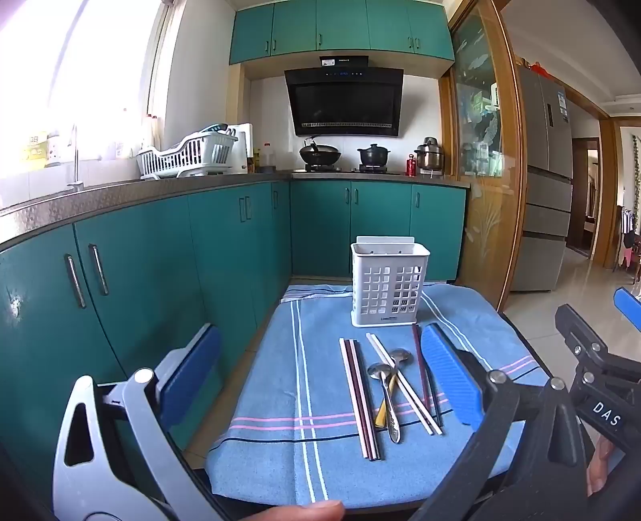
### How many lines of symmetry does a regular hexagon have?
Six

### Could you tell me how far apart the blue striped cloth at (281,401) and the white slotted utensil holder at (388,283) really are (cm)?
It's about 28.2 centimeters.

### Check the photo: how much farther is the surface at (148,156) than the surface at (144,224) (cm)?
Depth difference is 36.4 centimeters.

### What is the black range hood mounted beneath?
The teal wall cabinets

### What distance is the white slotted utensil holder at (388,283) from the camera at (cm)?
Maybe 45.1 centimeters.

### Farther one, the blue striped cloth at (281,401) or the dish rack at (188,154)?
The dish rack is the more distant one.

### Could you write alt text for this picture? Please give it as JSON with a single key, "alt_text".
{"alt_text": "A kitchen with teal cabinets, where a gripper with blue pads reaches toward a cloth-covered table holding chopsticks, spoons and a white slotted basket."}

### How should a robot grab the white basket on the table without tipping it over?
Grip its upper rim and lift straight up

